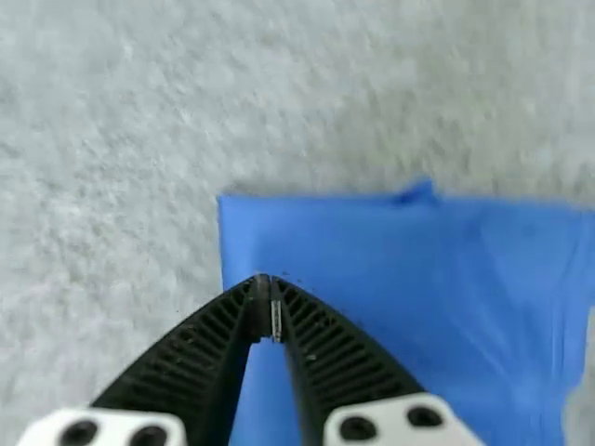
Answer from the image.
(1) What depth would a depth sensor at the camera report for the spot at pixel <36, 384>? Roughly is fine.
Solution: 203 millimeters.
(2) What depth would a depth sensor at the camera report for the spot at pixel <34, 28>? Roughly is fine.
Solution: 181 millimeters.
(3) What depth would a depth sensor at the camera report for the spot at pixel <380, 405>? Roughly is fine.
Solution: 76 millimeters.
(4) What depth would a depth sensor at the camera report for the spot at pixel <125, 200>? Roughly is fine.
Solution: 195 millimeters.
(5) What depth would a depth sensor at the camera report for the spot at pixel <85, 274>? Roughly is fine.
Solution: 197 millimeters.
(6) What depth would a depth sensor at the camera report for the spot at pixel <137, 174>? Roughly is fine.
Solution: 194 millimeters.
